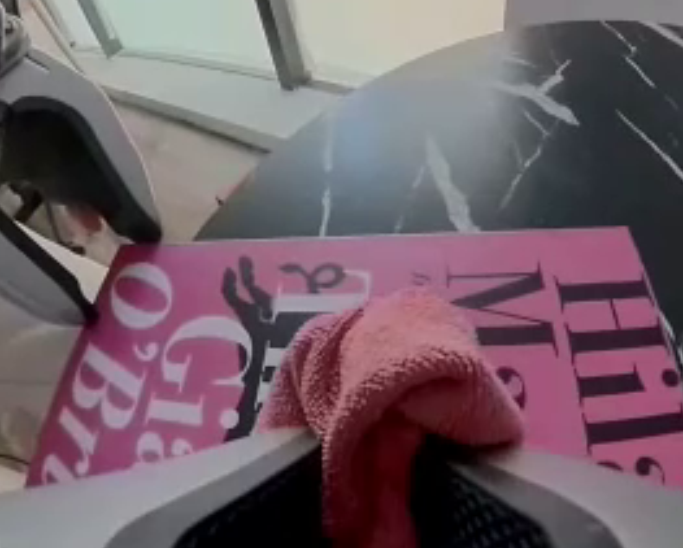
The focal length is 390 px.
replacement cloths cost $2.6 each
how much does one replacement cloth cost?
one replacement cloth costs $2.6.

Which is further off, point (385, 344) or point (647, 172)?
point (647, 172)

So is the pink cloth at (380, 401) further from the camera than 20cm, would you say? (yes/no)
No.

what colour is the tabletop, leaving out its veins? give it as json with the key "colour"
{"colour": "black"}

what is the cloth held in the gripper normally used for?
it's normally used for wiping and cleaning surfaces.

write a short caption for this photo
gripper holding a cloth over a book

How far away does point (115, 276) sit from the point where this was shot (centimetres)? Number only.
18

